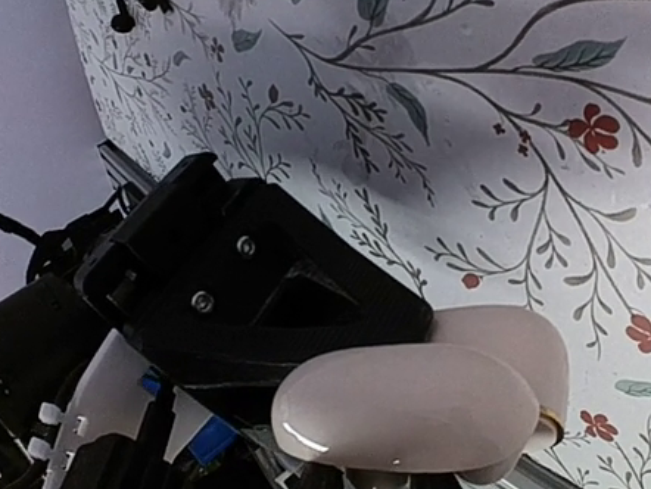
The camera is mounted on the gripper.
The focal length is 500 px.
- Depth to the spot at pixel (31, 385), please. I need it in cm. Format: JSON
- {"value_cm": 18.3}
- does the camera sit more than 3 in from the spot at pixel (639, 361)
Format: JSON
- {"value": true}
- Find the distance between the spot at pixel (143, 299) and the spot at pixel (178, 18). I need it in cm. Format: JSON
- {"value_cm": 21.3}
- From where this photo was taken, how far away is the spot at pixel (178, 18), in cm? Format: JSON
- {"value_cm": 28.7}
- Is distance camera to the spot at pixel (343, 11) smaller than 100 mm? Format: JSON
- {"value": false}
